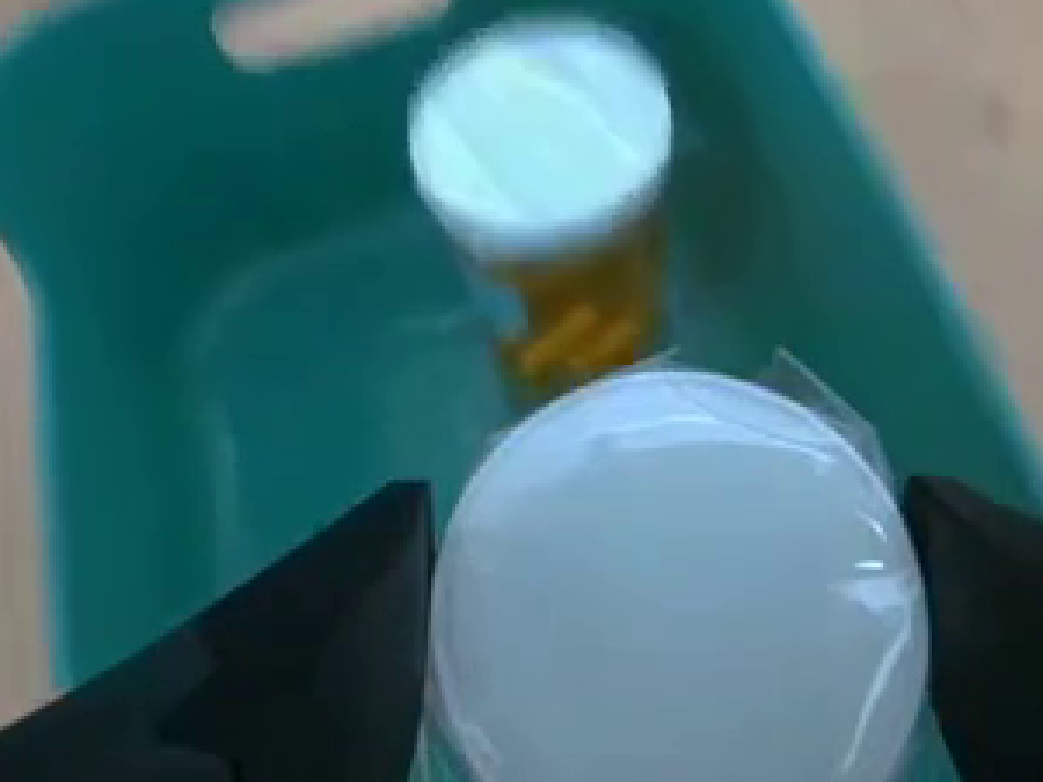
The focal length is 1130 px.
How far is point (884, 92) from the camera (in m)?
0.27
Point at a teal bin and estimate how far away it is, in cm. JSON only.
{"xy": [265, 373], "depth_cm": 24.8}
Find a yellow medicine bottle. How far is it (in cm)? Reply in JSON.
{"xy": [537, 109], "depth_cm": 19.0}
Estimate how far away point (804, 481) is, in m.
0.10
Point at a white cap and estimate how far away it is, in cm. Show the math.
Pixel: (676, 571)
Opposite edges: (432, 629), (926, 629)
Size in the image = 926 - 432 = 494 px
Actual size: about 4.2 cm
Depth = focal length * actual size / size in the image = 1130 * 4.2 / 494 = 9.6 cm
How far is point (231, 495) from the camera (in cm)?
23.5
